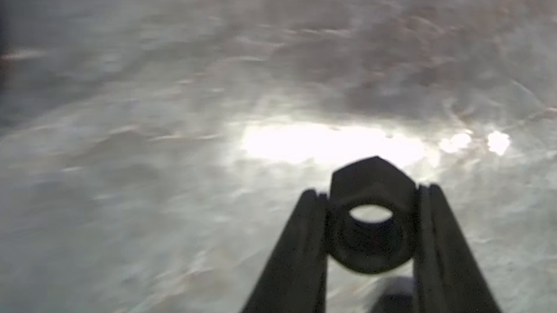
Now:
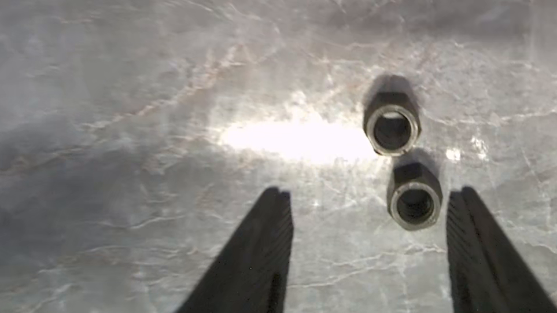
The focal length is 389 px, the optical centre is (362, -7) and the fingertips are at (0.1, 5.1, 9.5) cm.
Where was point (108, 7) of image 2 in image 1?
[49, 212]
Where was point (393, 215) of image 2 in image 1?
out of view
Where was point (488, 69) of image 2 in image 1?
[517, 265]
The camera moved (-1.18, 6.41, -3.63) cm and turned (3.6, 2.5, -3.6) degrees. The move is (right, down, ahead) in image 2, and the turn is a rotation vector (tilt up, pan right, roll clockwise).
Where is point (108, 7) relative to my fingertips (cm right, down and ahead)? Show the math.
In image 1: (49, 212)
Lens distortion: small
Corrected for the turn = (49, 212) rotated by (-3.6, -2.5, 3.6) degrees = (-8, 232)
Shift in y = 232 - 7 = 225 px
Pixels from centre = 232 - (-7) = 239 px
Depth = (focal length · move down - pixels from centre · move ahead) / shift = (389 · 6.41 - 239 · (-3.63)) / 225 = (2493.49 - (-867.57)) / 225 = 3361.06 / 225 = 14.9 cm
Right of the camera = (x - centre x) · depth / focal length = (108 - 362) · 14.9 / 389 = -9.7 cm
Down from the camera = (y - centre y) · depth / focal length = (7 - (-7)) · 14.9 / 389 = 0.5 cm
Offset = (right, down, depth) - fingertips = (-9.7, 0.5, 14.9) - (0.1, 5.1, 9.5) = (-9.8, -4.6, 5.4) cm
If I closed now, would that point be between the fingertips? no
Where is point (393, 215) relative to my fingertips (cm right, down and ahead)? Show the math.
In image 1: out of view, so can't triangulate
Estimated depth ≈ 15.6 cm
Right of the camera ≈ 1.2 cm
Down from the camera ≈ 8.3 cm
Offset = (right, down, depth) - fingertips = (1.2, 8.3, 15.6) - (0.1, 5.1, 9.5) = (1.1, 3.2, 6.1) cm
If I closed now, would that point be between the fingertips? no
